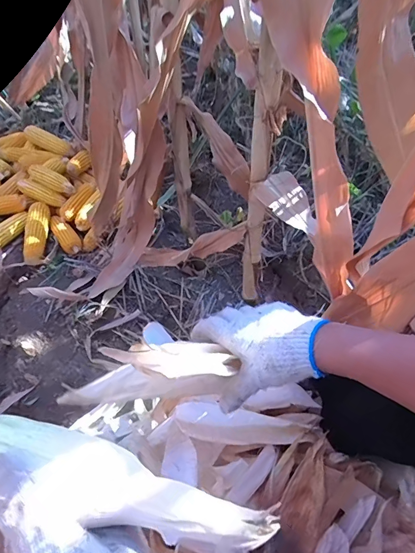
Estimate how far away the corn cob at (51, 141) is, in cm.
128.8
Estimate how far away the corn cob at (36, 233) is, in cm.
105.9
